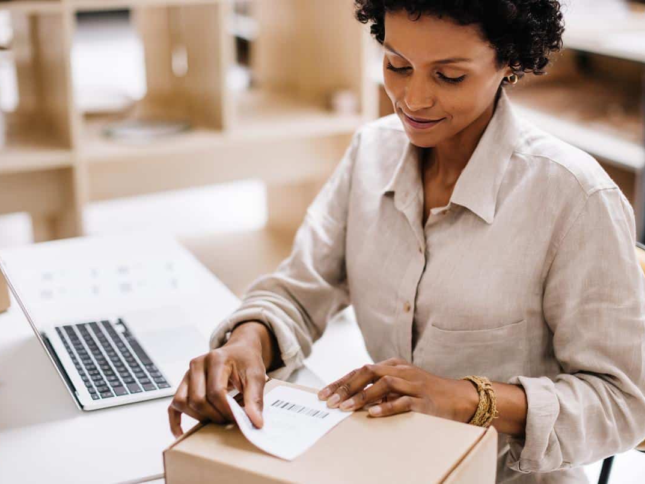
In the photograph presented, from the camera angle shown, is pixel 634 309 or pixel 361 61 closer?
pixel 634 309

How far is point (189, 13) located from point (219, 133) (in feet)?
1.36

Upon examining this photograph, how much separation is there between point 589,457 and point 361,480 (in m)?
0.42

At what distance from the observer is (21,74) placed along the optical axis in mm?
2907

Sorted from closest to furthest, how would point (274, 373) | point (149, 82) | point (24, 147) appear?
point (274, 373) → point (24, 147) → point (149, 82)

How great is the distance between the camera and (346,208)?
149cm

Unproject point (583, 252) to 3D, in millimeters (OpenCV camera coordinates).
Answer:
(343, 13, 1156)

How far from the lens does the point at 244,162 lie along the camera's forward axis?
305 cm

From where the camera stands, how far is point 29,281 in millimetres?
1690

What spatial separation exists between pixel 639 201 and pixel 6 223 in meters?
2.90

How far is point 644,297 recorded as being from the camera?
1.15 meters

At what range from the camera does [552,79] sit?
4240mm

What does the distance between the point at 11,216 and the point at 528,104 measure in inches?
101

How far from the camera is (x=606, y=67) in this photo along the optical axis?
4.32 m

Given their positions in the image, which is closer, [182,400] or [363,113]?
[182,400]

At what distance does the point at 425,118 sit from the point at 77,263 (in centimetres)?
89

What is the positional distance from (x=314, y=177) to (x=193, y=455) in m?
2.37

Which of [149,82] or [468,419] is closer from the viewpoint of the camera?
[468,419]

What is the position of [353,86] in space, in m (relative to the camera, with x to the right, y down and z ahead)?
(0.11, -0.55, 3.12)

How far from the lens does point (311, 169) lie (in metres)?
3.22

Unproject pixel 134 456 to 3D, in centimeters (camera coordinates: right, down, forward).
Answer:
(-24, 27, 112)

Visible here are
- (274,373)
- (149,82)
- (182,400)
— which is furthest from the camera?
(149,82)

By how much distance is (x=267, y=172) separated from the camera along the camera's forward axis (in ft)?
10.2
